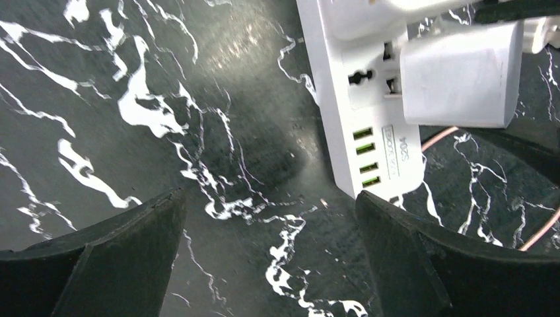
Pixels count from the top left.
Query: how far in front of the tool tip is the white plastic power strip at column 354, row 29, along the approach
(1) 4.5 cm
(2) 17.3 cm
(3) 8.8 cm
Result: 1
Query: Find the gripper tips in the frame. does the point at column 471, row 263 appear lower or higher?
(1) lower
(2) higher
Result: 1
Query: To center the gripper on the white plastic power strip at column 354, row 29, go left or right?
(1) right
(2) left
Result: 1
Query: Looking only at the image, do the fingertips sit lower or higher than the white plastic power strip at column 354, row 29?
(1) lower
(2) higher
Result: 1
